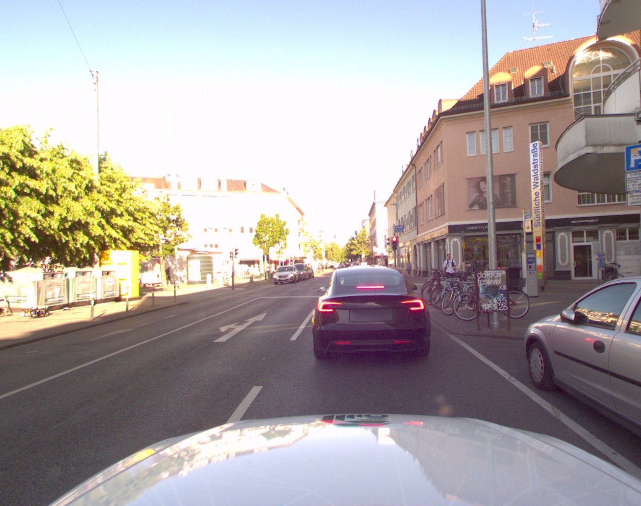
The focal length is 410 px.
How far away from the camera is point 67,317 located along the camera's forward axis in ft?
47.1

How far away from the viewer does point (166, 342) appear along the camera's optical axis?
8762 mm

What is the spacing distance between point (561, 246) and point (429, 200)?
12.0 metres

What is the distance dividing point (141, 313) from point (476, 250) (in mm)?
23698

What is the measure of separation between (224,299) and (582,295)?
18.0 m

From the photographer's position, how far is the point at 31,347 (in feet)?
31.1

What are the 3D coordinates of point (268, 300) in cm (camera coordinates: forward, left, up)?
(1764, 215, -204)

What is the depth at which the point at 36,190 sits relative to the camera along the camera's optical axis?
54.1ft

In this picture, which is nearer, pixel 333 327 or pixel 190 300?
pixel 333 327

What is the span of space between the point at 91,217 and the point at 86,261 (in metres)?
3.22

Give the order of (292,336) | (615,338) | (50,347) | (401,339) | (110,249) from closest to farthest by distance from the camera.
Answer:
(615,338)
(401,339)
(292,336)
(50,347)
(110,249)

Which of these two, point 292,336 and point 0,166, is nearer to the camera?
point 292,336

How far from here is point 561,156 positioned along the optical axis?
391 inches

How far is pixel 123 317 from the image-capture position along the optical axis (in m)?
14.3

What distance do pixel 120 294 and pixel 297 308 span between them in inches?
432

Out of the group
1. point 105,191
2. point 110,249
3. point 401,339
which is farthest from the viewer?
point 110,249

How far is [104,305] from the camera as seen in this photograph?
18.1 meters

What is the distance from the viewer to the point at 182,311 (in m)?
15.6

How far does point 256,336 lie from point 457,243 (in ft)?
67.7

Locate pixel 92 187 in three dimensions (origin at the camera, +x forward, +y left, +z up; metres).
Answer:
(19.31, 10.27, 2.90)

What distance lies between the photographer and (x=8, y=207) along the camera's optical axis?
48.2 ft

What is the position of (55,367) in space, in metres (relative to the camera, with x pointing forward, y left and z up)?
(6.99, 4.31, -1.86)

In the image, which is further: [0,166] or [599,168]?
[0,166]
